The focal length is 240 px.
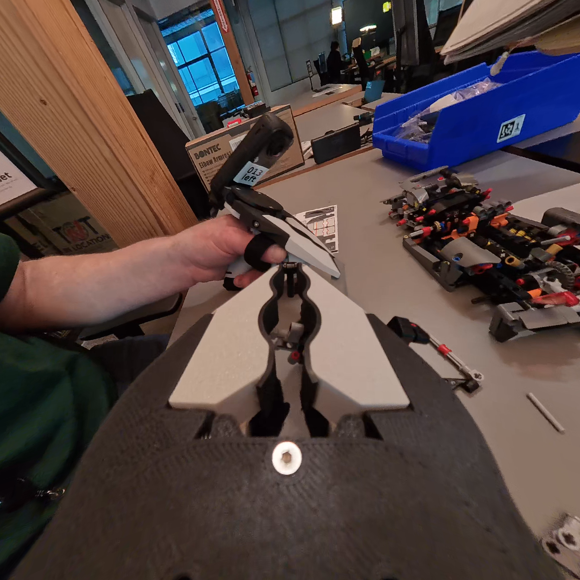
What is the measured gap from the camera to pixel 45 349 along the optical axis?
0.937 feet

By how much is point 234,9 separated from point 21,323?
741.7 centimetres

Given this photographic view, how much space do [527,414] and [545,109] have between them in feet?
1.718

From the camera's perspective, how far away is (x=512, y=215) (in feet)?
0.943

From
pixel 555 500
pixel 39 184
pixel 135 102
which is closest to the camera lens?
pixel 555 500

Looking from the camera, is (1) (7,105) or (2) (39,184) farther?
(2) (39,184)

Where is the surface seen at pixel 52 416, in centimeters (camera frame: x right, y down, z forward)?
(-23.8, 12.7, 24.4)

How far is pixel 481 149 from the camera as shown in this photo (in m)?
0.426

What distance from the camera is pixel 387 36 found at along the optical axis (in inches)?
193.92

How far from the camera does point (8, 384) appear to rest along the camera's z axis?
0.225m

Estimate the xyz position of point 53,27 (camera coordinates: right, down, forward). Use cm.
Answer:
(-42.7, -47.3, 43.9)

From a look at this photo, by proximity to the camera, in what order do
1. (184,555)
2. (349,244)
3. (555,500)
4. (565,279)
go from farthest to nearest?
(349,244)
(565,279)
(555,500)
(184,555)

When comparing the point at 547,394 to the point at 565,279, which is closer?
the point at 547,394

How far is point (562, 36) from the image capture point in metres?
0.211

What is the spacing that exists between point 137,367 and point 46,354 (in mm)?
111

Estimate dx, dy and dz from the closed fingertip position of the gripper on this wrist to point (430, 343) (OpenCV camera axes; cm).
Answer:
(12.4, 6.2, 6.3)

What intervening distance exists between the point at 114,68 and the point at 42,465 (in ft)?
16.250

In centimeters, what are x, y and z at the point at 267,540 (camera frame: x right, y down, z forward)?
(-0.4, 4.1, 4.0)

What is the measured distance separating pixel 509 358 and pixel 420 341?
67 mm

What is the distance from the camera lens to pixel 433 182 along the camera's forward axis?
330 mm

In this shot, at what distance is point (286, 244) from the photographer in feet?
0.816

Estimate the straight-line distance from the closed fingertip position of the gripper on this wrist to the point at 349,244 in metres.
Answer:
0.233

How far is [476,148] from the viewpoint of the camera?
1.385 feet

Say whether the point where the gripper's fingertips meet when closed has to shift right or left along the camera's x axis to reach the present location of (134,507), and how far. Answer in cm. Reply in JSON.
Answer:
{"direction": "left", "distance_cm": 2.8}

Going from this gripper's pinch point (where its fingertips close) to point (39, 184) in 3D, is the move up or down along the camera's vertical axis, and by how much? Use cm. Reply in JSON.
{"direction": "up", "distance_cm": 21.7}

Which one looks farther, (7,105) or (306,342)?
(7,105)

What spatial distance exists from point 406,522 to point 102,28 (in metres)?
4.893
